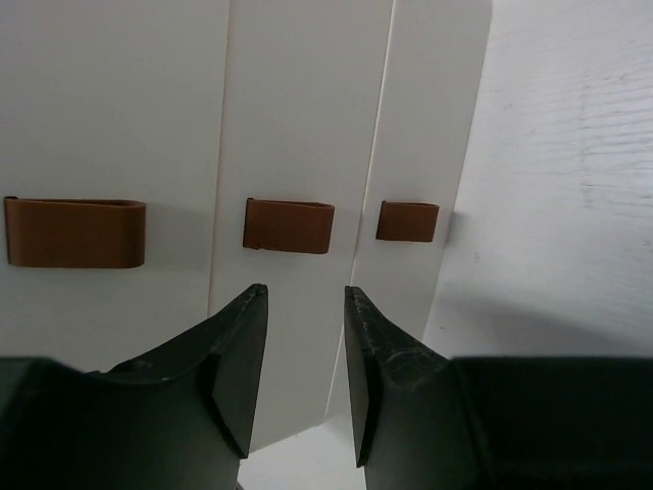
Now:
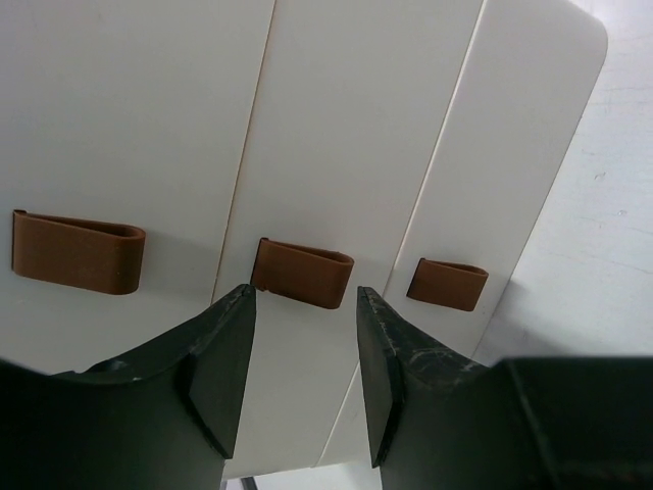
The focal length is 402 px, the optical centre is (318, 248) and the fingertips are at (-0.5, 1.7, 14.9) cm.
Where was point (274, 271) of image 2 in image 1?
[264, 228]
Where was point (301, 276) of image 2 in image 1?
[291, 228]
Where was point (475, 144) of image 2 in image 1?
[410, 92]
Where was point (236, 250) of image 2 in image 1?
[226, 213]
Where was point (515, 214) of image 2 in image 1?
[449, 151]
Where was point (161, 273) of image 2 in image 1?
[162, 244]
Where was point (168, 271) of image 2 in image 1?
[168, 241]
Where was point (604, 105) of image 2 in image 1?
[499, 49]
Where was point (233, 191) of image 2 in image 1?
[217, 156]
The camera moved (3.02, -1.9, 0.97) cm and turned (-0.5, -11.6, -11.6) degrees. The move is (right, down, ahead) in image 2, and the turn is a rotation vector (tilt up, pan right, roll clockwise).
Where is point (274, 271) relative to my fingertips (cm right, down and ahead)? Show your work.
Same point in image 1: (264, 228)
Lens distortion: small
With the camera's turn undone = (264, 228) rotated by (0.5, 11.6, 11.6) degrees = (351, 222)
Parallax in x = 351 - 274 = 77 px
Pixels from centre = 351 - 318 = 33 px
Depth = (focal length * move right - pixels from centre * move ahead) / parallax = (402 * 3.02 - 33 * 0.97) / 77 = (1214.04 - 32.01) / 77 = 1182.03 / 77 = 15.4 cm
Right of the camera = (x - centre x) * depth / focal length = (274 - 318) * 15.4 / 402 = -1.7 cm
Down from the camera = (y - centre y) * depth / focal length = (271 - 248) * 15.4 / 402 = 0.9 cm
From the fingertips = (right, down, depth) - fingertips = (-1.7, 0.9, 15.4) - (-0.5, 1.7, 14.9) = (-1.2, -0.8, 0.5) cm
Is that point where the fingertips would close? maybe
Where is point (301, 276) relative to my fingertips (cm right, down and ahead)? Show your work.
Same point in image 1: (291, 228)
Lens distortion: small
With the camera's turn undone = (291, 228) rotated by (0.5, 11.6, 11.6) degrees = (377, 228)
Parallax in x = 377 - 301 = 76 px
Pixels from centre = 377 - 318 = 59 px
Depth = (focal length * move right - pixels from centre * move ahead) / parallax = (402 * 3.02 - 59 * 0.97) / 76 = (1214.04 - 57.23) / 76 = 1156.81 / 76 = 15.2 cm
Right of the camera = (x - centre x) * depth / focal length = (301 - 318) * 15.2 / 402 = -0.6 cm
Down from the camera = (y - centre y) * depth / focal length = (276 - 248) * 15.2 / 402 = 1.1 cm
From the fingertips = (right, down, depth) - fingertips = (-0.6, 1.1, 15.2) - (-0.5, 1.7, 14.9) = (-0.1, -0.6, 0.3) cm
Is that point where the fingertips would close? maybe
